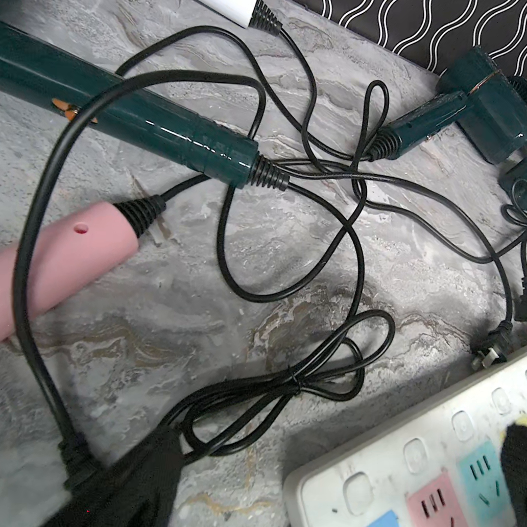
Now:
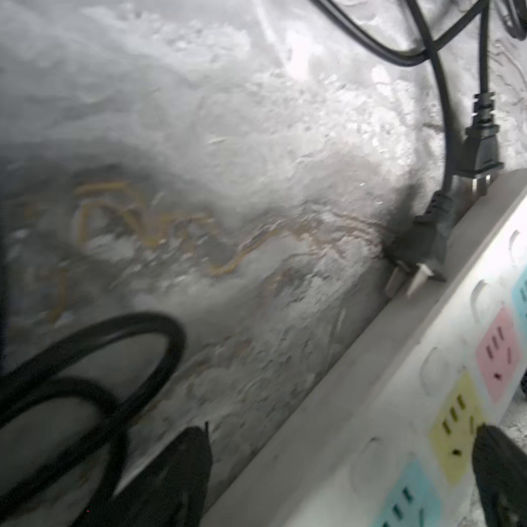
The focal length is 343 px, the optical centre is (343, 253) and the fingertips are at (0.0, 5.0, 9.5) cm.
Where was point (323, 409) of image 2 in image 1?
[438, 401]
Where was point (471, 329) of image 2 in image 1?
out of view
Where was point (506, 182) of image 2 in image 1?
out of view
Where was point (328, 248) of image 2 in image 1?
[440, 337]
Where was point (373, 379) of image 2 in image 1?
[458, 393]
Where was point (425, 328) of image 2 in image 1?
[490, 375]
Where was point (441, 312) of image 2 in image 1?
[501, 371]
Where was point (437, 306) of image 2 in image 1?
[499, 368]
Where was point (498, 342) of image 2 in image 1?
out of view
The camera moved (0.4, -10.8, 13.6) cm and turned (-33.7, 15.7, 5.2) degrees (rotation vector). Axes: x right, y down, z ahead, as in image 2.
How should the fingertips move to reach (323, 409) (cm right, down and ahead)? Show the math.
In image 1: (438, 401)
Lens distortion: small
With the camera's turn undone = (438, 401) rotated by (33.7, -15.7, -5.2) degrees = (339, 184)
Disparity in y = 184 − 409 = -225 px
Pixels from centre = 184 − 253 = -69 px
Depth = (focal length × move down − pixels from centre × move ahead) / disparity = (343 × (-10.8) − (-69) × 13.6) / (-225) = (-3704.4 − (-938.4)) / (-225) = -2766 / (-225) = 12.3 cm
Right of the camera ≈ -0.7 cm
Down from the camera ≈ 5.2 cm
From the fingertips = (right, down, depth) − fingertips = (-0.7, 5.2, 12.3) − (0.0, 5.0, 9.5) = (-0.7, 0.2, 2.8) cm
Would the fingertips close on that exact spot? no
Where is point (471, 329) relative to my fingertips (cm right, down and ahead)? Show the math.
In image 1: out of view, so can't triangulate
Depth by eye ≈ 15.1 cm
Right of the camera ≈ 5.7 cm
Down from the camera ≈ 3.1 cm
From the fingertips = (right, down, depth) − fingertips = (5.7, 3.1, 15.1) − (0.0, 5.0, 9.5) = (5.7, -1.9, 5.6) cm
Would the fingertips close on that exact spot? no
